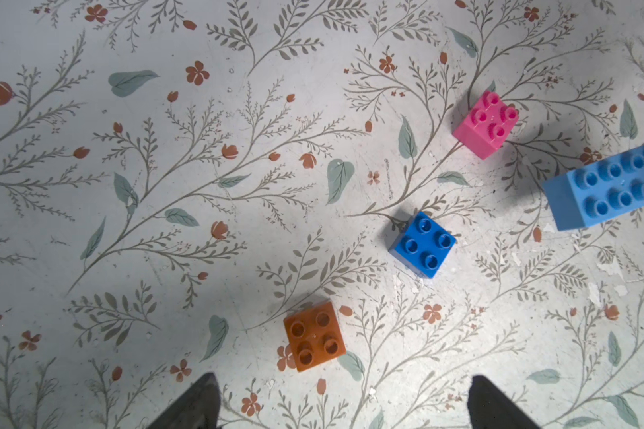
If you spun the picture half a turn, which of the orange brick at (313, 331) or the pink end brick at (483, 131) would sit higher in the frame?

the orange brick

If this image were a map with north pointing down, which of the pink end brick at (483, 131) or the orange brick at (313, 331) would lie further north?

the orange brick

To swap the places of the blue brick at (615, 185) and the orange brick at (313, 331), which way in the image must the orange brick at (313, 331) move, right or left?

right

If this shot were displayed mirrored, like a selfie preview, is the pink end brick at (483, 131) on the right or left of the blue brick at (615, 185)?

right

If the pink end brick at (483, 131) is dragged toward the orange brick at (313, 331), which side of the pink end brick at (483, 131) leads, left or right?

left

